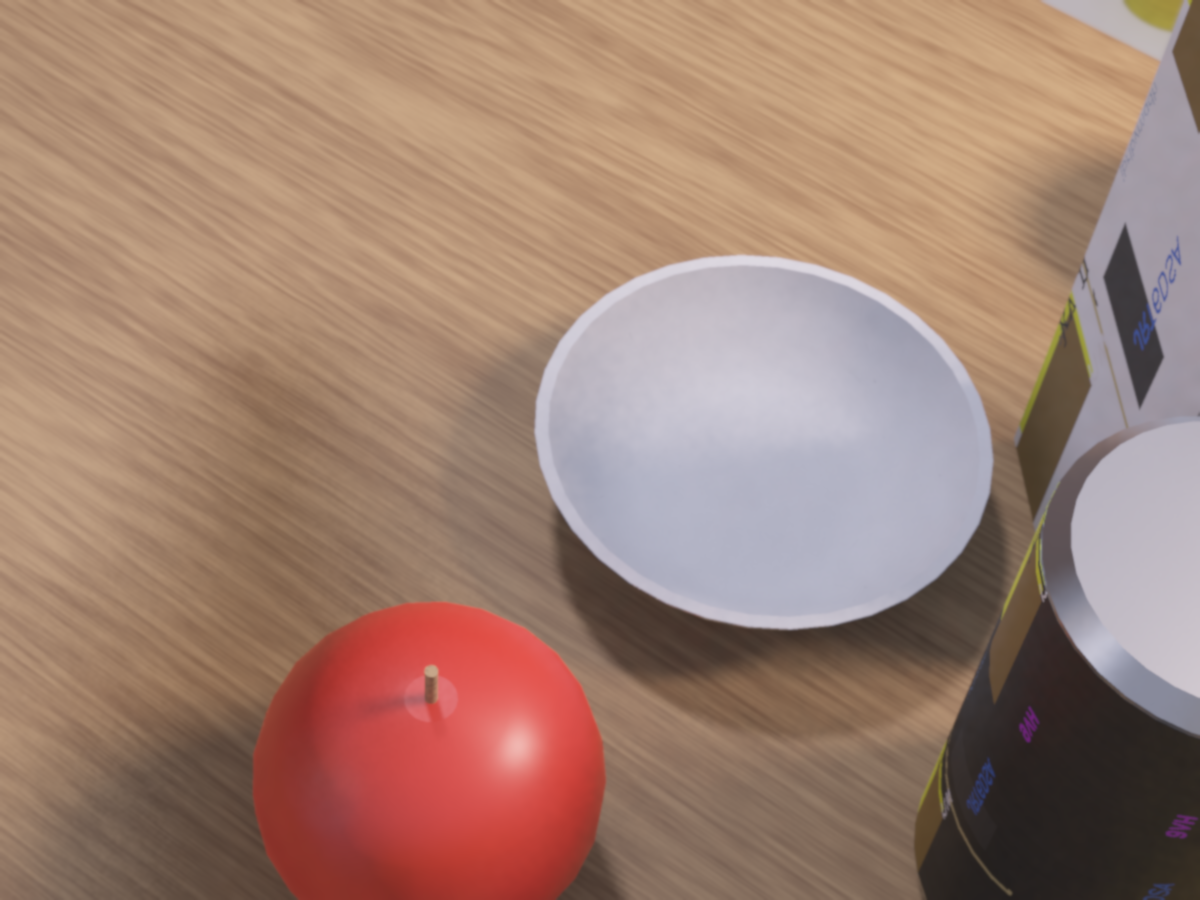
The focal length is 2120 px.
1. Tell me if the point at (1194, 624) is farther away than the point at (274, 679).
No
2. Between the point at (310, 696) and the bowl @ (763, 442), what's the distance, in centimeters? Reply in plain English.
approx 15 cm
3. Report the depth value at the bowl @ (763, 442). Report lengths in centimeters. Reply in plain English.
That's 51 cm.
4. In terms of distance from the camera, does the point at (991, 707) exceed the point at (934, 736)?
No
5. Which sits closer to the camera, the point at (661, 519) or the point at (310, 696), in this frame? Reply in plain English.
It looks like the point at (310, 696) is nearer.
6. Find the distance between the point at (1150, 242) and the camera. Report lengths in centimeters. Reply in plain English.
The camera is 42 cm from the point at (1150, 242).
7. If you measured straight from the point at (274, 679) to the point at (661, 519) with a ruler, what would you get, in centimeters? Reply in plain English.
About 10 cm.
